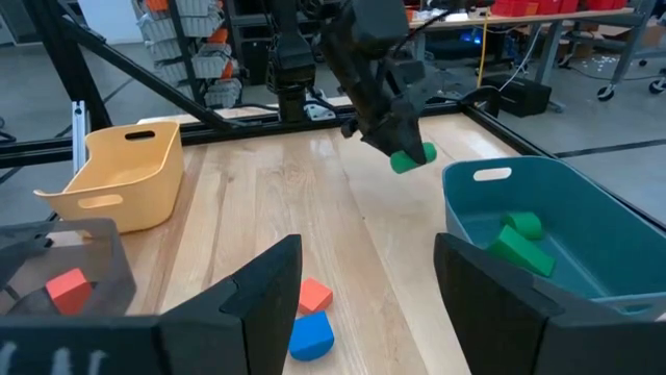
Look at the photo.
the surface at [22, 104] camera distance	3.17 meters
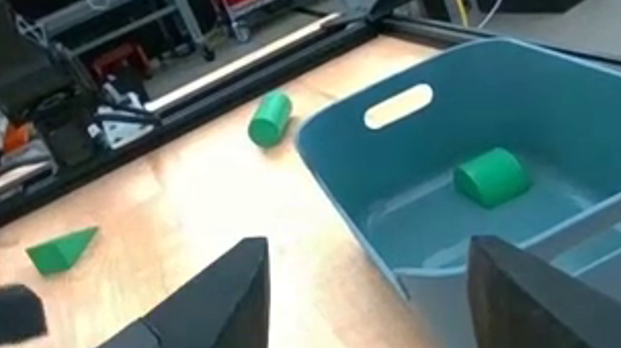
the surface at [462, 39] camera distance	0.63 meters
